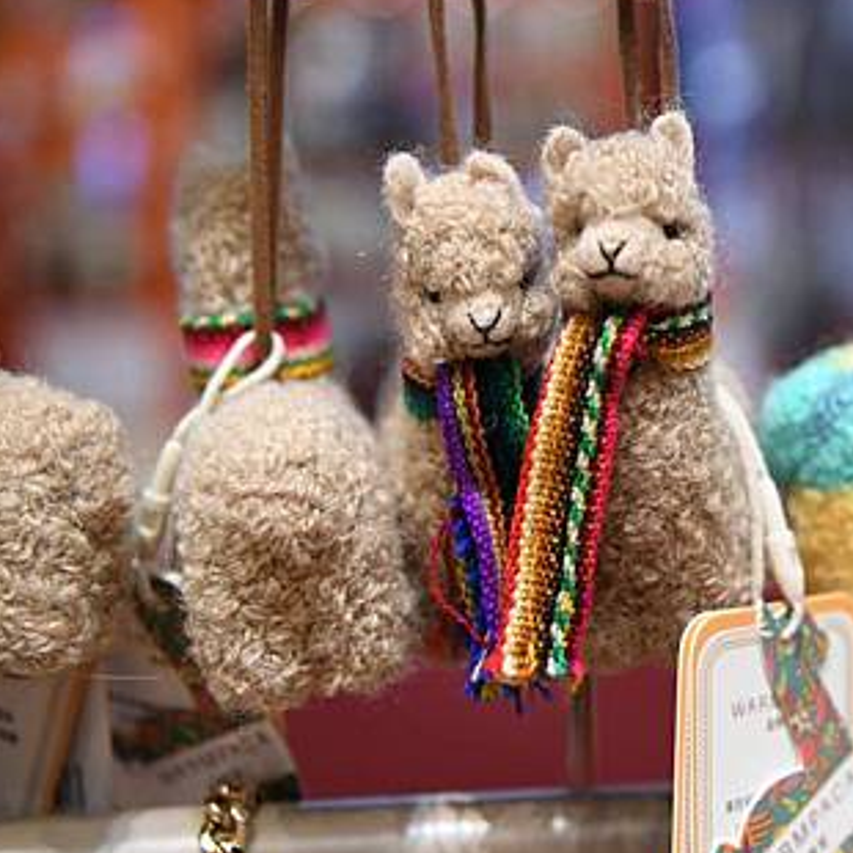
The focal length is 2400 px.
the plush alpaca toy at (625, 422) depth estimate = 42 centimetres
pixel (835, 433) camera distance = 46 centimetres
pixel (400, 581) camera distance = 43 centimetres
measured distance pixel (835, 433) to the plush alpaca toy at (625, 422) = 6 centimetres
pixel (39, 609) distance to camera = 42 centimetres
sensor-to-pixel (265, 4) distance = 43 centimetres
